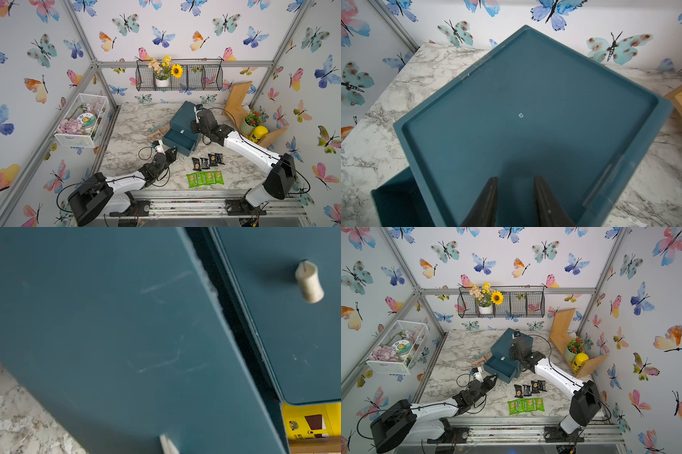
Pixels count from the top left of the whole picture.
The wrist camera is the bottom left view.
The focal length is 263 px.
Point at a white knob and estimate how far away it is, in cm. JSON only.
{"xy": [309, 282], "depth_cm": 12.0}
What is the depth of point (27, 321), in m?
0.079
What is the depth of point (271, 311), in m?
0.150
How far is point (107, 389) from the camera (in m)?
0.087
